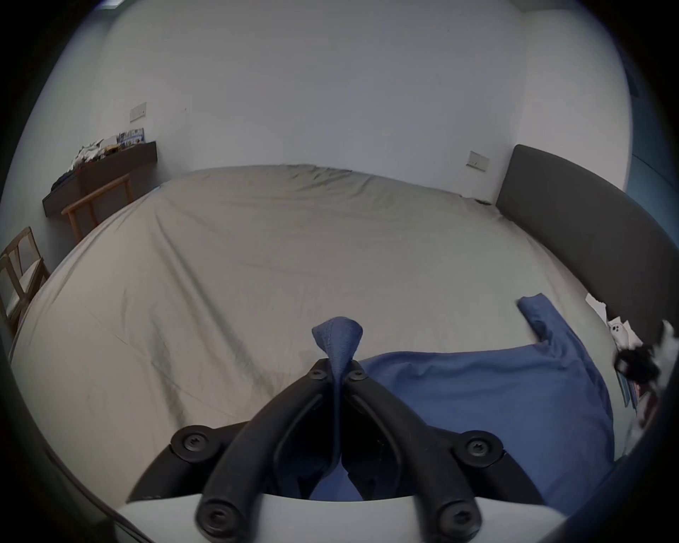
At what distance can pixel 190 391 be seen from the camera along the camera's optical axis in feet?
0.447

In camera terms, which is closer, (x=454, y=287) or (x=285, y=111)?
(x=454, y=287)

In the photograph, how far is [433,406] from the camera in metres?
0.152

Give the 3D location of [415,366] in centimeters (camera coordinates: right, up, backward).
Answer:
(7.6, -9.4, -17.8)

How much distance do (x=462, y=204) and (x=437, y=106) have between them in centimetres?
56.7

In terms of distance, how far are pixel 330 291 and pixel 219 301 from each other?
15.0cm

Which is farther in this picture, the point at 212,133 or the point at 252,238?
the point at 212,133

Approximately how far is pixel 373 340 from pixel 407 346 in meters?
0.041

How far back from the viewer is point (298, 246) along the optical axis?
353 millimetres

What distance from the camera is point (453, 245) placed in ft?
1.478

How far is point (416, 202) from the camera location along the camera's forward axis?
2.341ft

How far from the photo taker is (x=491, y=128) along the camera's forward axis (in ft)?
2.591

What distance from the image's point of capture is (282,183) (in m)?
0.666

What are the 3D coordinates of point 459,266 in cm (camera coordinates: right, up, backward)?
(25.2, 1.3, -37.8)

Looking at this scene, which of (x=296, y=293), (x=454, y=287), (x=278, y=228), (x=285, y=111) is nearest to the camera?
(x=296, y=293)

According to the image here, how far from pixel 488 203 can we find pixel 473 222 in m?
0.735

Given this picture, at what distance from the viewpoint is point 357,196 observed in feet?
2.086

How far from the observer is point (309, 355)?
0.640ft

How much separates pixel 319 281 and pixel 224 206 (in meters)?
0.386

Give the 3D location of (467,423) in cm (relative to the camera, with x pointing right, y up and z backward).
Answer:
(12.7, -15.1, -13.6)

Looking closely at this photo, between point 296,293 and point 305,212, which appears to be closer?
point 296,293

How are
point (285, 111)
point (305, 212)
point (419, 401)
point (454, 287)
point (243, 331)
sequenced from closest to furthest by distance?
point (419, 401)
point (243, 331)
point (454, 287)
point (305, 212)
point (285, 111)

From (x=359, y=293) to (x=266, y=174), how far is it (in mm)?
748
